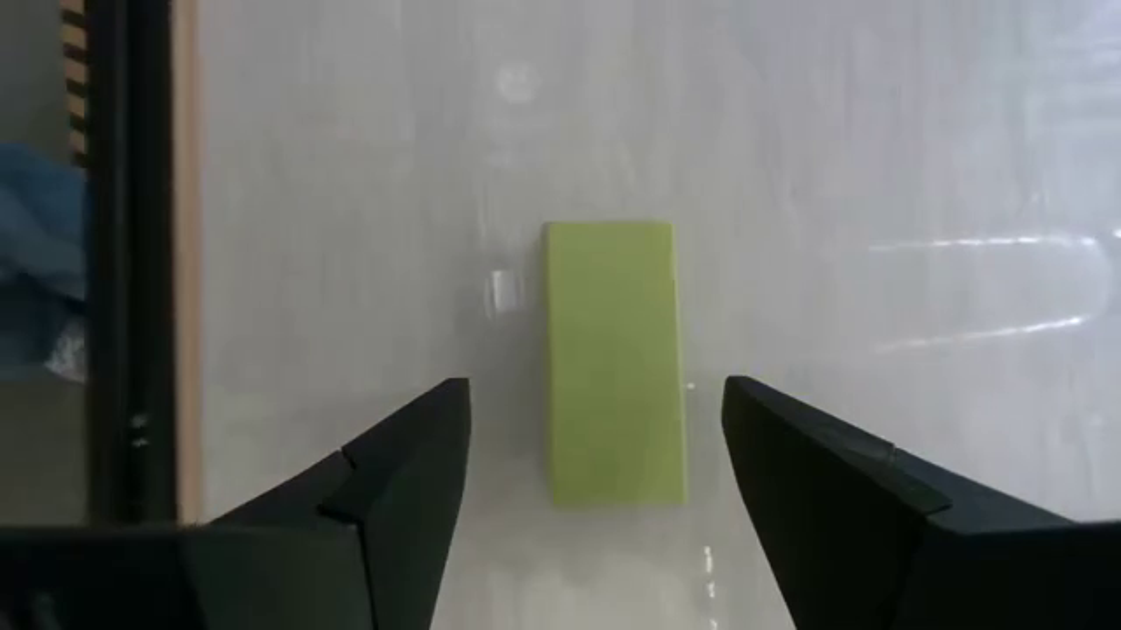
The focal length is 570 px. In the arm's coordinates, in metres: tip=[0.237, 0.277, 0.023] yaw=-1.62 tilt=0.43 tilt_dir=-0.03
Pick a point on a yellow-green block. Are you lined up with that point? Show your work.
Yellow-green block: pixel (617, 405)
Where the gripper would land: (605, 403)
Offset right in the picture ≈ 0.002 m
Offset up in the picture ≈ -0.001 m
Picture right, in the arm's axes = (cos(yaw), sin(yaw)) = (cos(-1.62), sin(-1.62)) = (-0.049, -0.999)
Picture up, in the arm's axes = (-sin(yaw), cos(yaw)) = (0.999, -0.049)
Move = offset right × picture right + offset up × picture up = 0.002 × (-0.049, -0.999) + (-0.001) × (0.999, -0.049) = (-0.001, -0.002) m
Target = tip + move = (0.237, 0.277) + (-0.001, -0.002) = (0.236, 0.275) m
Length of the move = √((-0.001)² + (-0.002)²) = 0.002 m
Lined up (within 0.02 m)? 0.002 < 0.02, so yes
